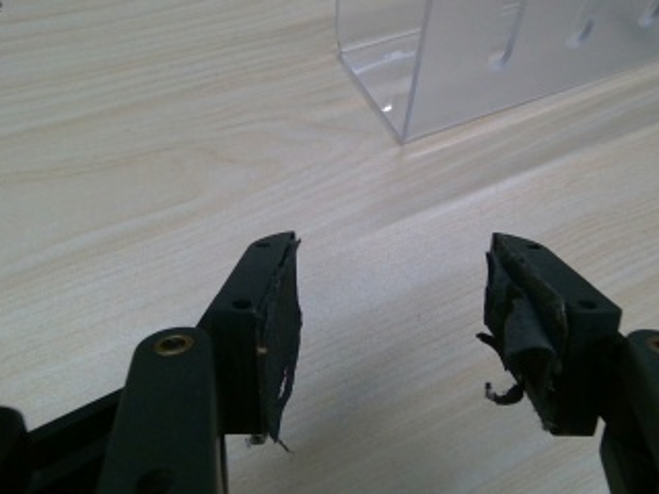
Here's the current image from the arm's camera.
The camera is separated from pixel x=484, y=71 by 17 centimeters.
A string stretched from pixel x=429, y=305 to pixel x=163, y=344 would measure 10 centimeters.
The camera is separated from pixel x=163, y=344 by 7 centimeters.
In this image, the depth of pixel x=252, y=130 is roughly 19 centimeters.
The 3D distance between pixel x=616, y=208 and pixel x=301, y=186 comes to 13 centimeters.
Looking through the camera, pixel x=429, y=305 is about 15 centimeters away.
